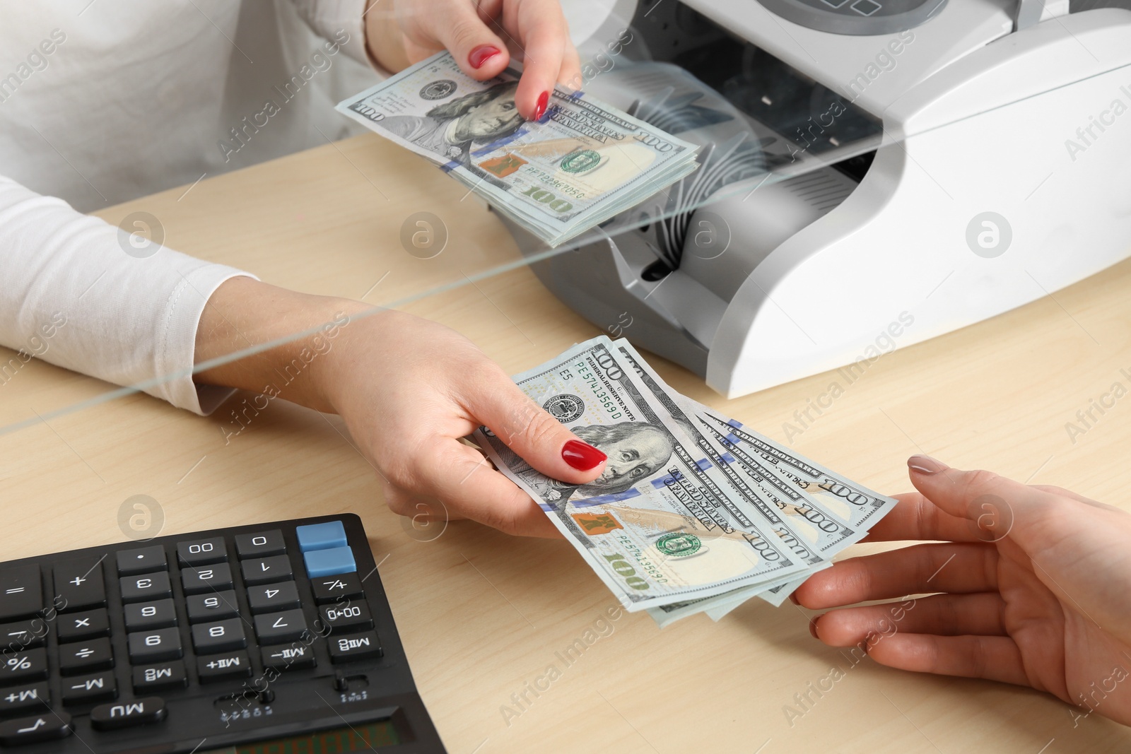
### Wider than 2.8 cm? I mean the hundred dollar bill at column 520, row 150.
Yes

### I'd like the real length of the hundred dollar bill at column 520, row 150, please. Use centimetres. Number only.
15.3

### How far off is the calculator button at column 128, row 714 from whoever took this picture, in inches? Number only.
16.5

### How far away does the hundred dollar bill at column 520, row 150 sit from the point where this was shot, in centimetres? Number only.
57.8

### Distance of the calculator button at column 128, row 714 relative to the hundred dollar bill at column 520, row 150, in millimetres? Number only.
282

